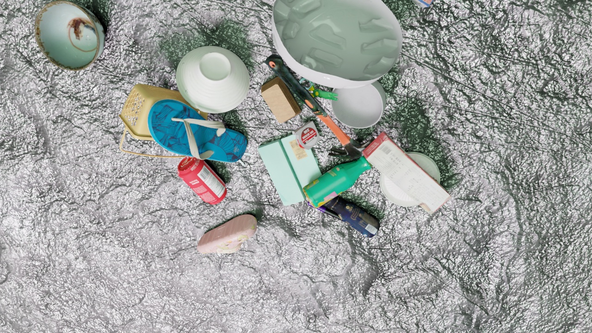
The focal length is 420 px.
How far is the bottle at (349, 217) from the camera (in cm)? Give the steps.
Edges: (329, 200), (378, 230)
Actual size across the line of sight ≈ 15.6 cm
Apparent size = √((378 - 329)² + (230 - 200)²) = 57 px
Distance = focal length × actual size / apparent size = 420 × 15.6 / 57 = 114.9 cm
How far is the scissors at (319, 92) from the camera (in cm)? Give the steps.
Edges: (299, 81), (338, 99)
Actual size across the line of sight ≈ 10.5 cm
Apparent size = √((338 - 299)² + (99 - 81)²) = 43 px
Distance = focal length × actual size / apparent size = 420 × 10.5 / 43 = 102.6 cm
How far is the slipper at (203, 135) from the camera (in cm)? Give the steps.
Edges: (148, 112), (241, 157)
Actual size across the line of sight ≈ 25.0 cm
Apparent size = √((241 - 148)² + (157 - 112)²) = 103 px
Distance = focal length × actual size / apparent size = 420 × 25.0 / 103 = 101.9 cm
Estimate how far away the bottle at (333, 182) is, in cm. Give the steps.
Edges: (307, 200), (367, 161)
Actual size across the line of sight ≈ 18.8 cm
Apparent size = √((367 - 307)² + (200 - 161)²) = 72 px
Distance = focal length × actual size / apparent size = 420 × 18.8 / 72 = 109.7 cm
